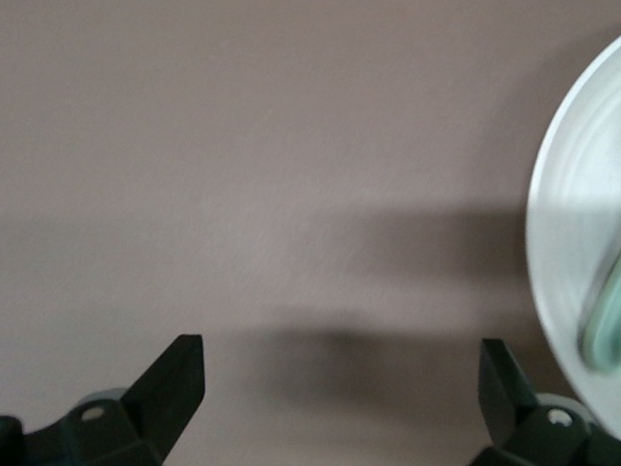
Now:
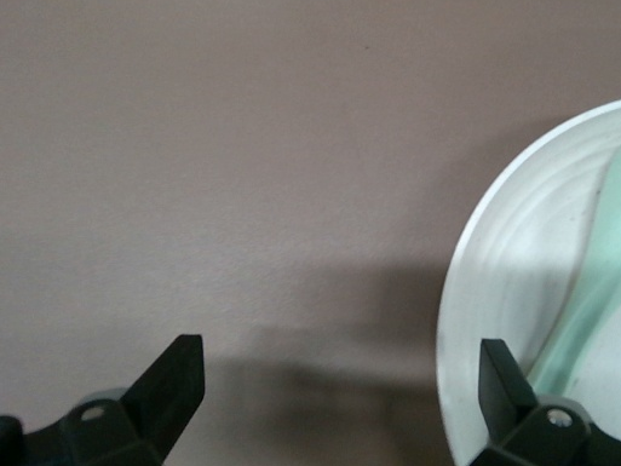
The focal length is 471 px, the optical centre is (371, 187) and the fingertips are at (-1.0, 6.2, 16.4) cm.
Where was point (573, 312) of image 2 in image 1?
out of view
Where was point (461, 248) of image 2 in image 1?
[542, 156]
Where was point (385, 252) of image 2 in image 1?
[460, 172]
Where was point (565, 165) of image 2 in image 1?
out of view
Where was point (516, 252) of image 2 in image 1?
[593, 157]
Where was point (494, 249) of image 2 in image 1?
[572, 157]
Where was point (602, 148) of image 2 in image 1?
out of view
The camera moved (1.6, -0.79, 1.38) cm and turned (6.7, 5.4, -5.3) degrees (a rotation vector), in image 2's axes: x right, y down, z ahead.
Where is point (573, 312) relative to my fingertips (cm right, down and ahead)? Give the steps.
Match in image 1: out of view, so can't triangulate
Estimated depth: about 18.7 cm
Right of the camera = (x - centre x) * depth / focal length = (573 - 371) * 18.7 / 471 = 8.0 cm
Down from the camera = (y - centre y) * depth / focal length = (312 - 187) * 18.7 / 471 = 5.0 cm
Offset = (right, down, depth) - fingertips = (8.0, 5.0, 18.7) - (-1.0, 6.2, 16.4) = (9.0, -1.2, 2.3) cm
Would closing now pinch that exact spot? no
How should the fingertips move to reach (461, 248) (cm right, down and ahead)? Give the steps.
Match in image 1: (542, 156)
Lens distortion: small
With the camera's turn undone = (542, 156) rotated by (-6.7, -5.4, 5.3) degrees = (493, 225)
Parallax in x = 493 - 461 = 32 px
Pixels from centre = 493 - 371 = 122 px
Depth = (focal length * move right - pixels from centre * move ahead) / parallax = (471 * 1.6 - 122 * 1.38) / 32 = (753.6 - 168.36) / 32 = 585.24 / 32 = 18.3 cm
Right of the camera = (x - centre x) * depth / focal length = (461 - 371) * 18.3 / 471 = 3.5 cm
Down from the camera = (y - centre y) * depth / focal length = (248 - 187) * 18.3 / 471 = 2.4 cm
Offset = (right, down, depth) - fingertips = (3.5, 2.4, 18.3) - (-1.0, 6.2, 16.4) = (4.5, -3.8, 1.9) cm
Would closing now pinch that exact spot? no
